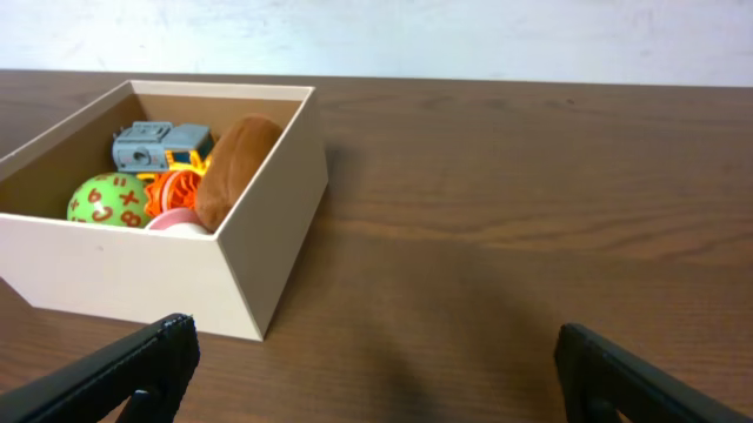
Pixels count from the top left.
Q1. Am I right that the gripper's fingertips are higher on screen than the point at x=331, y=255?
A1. No.

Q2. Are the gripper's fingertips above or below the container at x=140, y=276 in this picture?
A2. Below.

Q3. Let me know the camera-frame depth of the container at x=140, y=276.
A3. 235 mm.

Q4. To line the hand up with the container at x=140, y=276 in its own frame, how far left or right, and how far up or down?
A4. Left 145 mm; down 64 mm.

